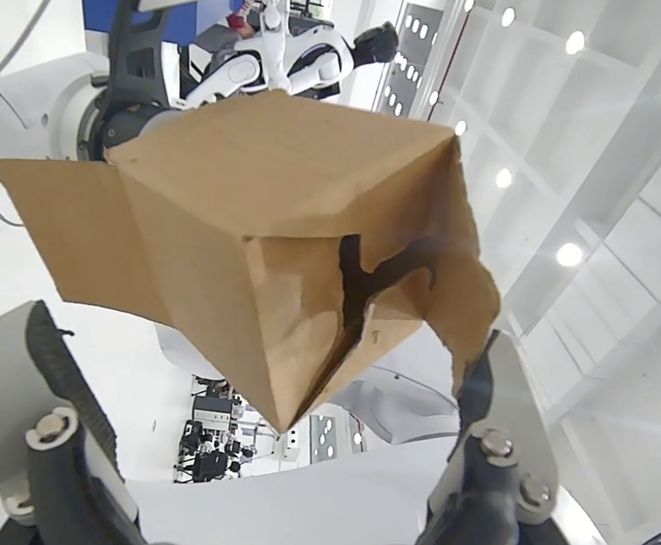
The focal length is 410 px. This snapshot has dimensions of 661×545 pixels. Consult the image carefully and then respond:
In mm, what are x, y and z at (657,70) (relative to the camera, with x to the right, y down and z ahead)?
(3466, -2146, 4699)

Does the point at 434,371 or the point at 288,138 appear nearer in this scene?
the point at 288,138

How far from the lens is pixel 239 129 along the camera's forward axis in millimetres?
145

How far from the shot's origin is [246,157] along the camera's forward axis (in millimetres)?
127

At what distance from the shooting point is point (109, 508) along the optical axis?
0.066 m

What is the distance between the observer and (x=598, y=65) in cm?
530.5

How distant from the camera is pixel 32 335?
0.279 ft

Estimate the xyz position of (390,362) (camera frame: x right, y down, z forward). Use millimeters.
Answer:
(67, 101, 461)

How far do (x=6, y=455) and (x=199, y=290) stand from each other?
69 mm

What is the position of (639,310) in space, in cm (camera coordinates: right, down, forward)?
(324.6, 40.1, 451.4)

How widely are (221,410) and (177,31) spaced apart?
20.557 ft

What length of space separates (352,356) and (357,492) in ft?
0.649

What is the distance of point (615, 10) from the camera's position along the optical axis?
16.986 feet

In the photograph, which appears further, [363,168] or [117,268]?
[117,268]

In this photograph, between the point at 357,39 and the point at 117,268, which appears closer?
the point at 117,268

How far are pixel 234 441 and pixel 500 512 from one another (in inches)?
260.51

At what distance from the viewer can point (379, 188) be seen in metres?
0.116

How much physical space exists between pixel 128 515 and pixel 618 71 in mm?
6428

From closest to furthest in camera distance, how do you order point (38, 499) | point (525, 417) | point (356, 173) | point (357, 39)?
1. point (38, 499)
2. point (525, 417)
3. point (356, 173)
4. point (357, 39)

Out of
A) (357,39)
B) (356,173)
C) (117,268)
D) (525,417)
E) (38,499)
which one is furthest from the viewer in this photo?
(357,39)

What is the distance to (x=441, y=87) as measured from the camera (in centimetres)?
793.8

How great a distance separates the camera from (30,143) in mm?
226
